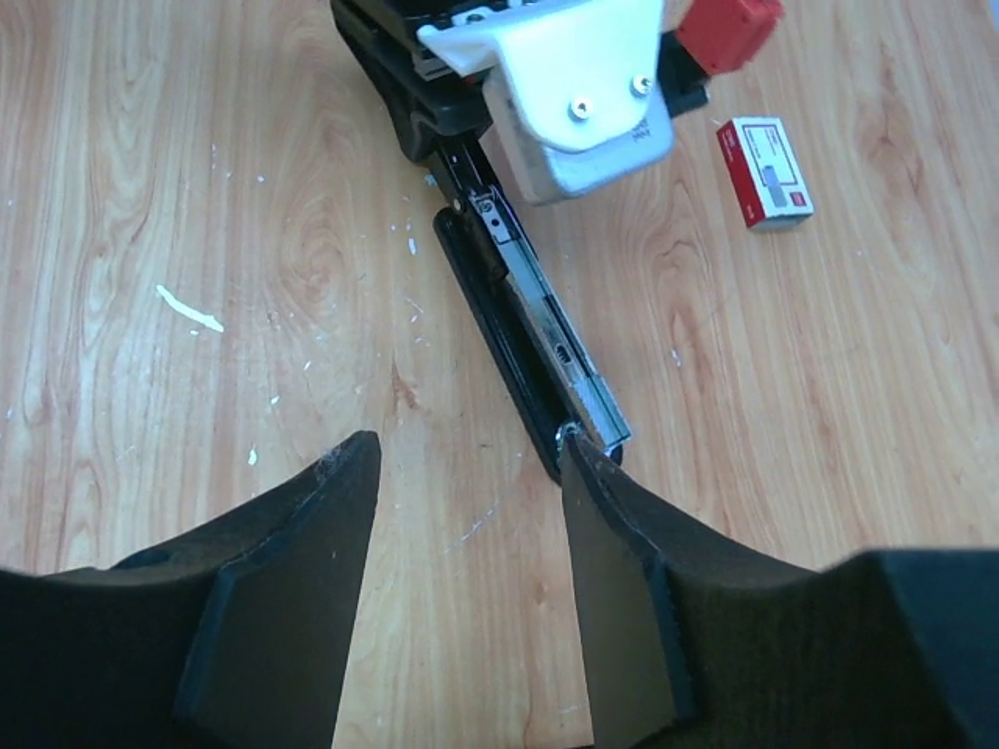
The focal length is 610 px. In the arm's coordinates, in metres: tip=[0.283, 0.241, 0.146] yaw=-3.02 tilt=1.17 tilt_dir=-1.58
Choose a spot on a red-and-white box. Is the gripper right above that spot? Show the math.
Red-and-white box: at (775, 202)
Spot straight below the gripper: (386, 493)
Error right in the image ≈ 0.216 m
Error up in the image ≈ 0.174 m
Image right, in the arm's axes = (cos(yaw), sin(yaw)) = (cos(-3.02), sin(-3.02)) = (-0.993, -0.121)
Image up, in the arm's axes = (-sin(yaw), cos(yaw)) = (0.121, -0.993)
Move = error right · image right + error up · image up = 0.216 · (-0.993, -0.121) + 0.174 · (0.121, -0.993) = (-0.193, -0.199) m
Target = tip + move = (0.283, 0.241) + (-0.193, -0.199) = (0.090, 0.042) m
Length of the move = √((-0.193)² + (-0.199)²) = 0.277 m
Lined up (within 0.02 m)? 0.277 ≥ 0.02, so no
